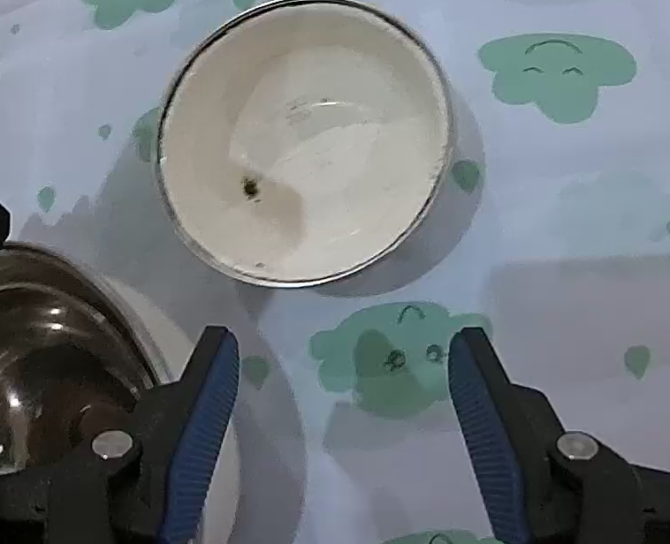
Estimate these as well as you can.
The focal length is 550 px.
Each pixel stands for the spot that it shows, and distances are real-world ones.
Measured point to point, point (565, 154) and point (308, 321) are 122 mm apart.
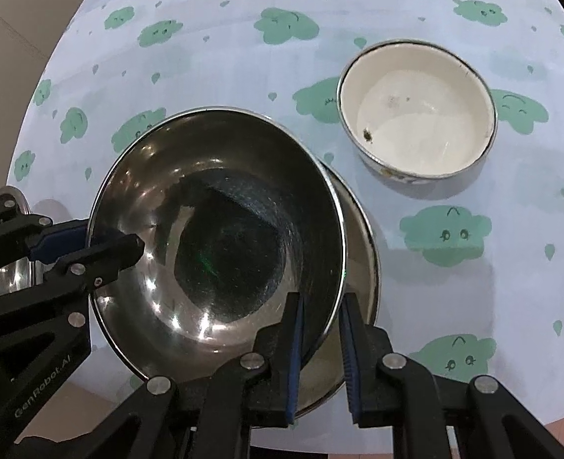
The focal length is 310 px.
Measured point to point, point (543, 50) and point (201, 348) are 395 mm apart.
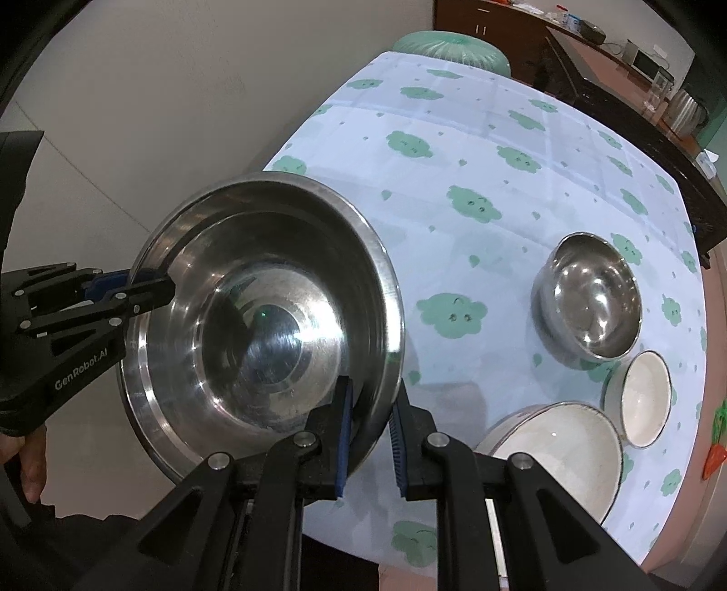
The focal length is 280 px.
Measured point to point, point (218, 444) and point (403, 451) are 137 mm apart.
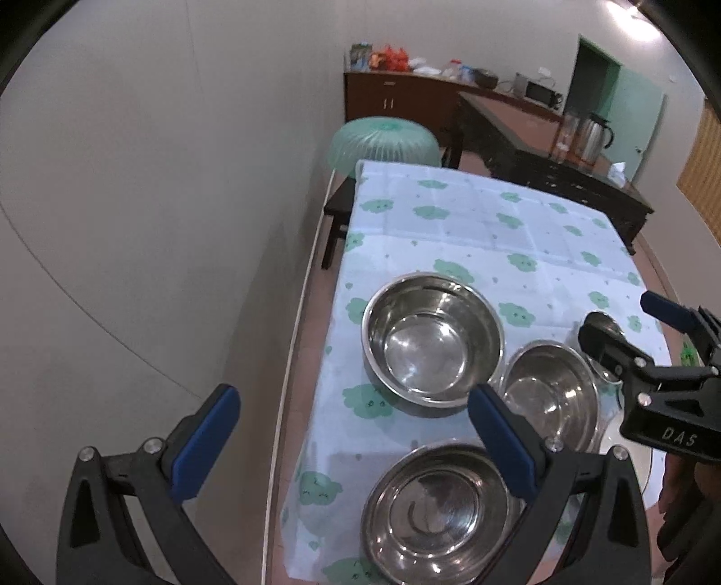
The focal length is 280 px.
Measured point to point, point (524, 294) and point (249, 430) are 726 mm apart.
